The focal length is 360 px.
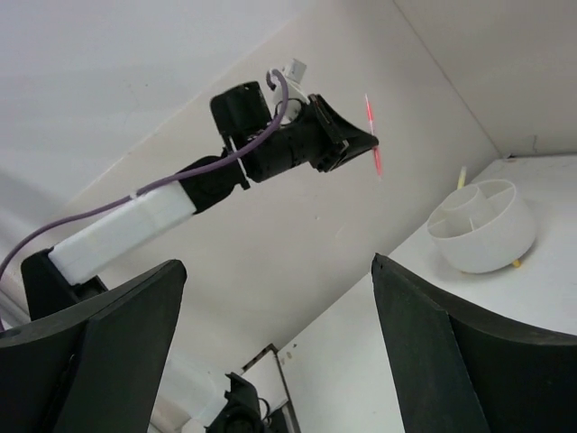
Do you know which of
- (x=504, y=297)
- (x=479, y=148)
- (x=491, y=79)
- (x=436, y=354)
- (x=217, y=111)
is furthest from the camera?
(x=479, y=148)

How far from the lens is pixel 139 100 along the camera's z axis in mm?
755

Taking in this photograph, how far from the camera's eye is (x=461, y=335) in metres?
0.072

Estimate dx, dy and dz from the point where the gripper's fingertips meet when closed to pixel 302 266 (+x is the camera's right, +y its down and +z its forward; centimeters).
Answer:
(3.4, 9.3, 69.0)

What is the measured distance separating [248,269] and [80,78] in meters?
0.537

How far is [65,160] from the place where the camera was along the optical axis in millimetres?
741

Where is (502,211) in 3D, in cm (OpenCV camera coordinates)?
(32.5, -1.1, 54.1)

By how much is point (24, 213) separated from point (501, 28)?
1004mm

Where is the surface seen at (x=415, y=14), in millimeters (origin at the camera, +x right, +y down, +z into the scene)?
(281, -458, 792)

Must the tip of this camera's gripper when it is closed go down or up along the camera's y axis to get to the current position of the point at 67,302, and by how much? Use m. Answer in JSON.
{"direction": "down", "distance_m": 0.080}

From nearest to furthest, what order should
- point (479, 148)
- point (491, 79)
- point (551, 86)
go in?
1. point (551, 86)
2. point (491, 79)
3. point (479, 148)

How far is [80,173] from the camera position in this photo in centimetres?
74.9

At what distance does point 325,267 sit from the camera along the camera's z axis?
0.848 m

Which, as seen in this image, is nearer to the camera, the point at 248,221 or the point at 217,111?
the point at 217,111

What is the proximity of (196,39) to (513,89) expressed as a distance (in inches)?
26.36

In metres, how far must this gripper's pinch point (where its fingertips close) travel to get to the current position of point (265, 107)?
0.344

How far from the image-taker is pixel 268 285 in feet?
2.722

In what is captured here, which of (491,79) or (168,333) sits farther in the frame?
(491,79)

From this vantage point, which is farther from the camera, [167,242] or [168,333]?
[167,242]

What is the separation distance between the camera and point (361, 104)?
826 mm

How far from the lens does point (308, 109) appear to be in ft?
1.599

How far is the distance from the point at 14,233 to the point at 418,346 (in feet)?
2.909

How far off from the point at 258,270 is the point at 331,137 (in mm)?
433

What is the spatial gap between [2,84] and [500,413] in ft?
3.087

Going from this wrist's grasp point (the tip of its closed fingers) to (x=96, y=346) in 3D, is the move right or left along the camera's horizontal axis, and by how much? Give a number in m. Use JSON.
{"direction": "left", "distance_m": 0.040}

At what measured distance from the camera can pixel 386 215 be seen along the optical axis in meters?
0.861

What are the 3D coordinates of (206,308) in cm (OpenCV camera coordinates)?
(-19.0, 20.6, 81.2)
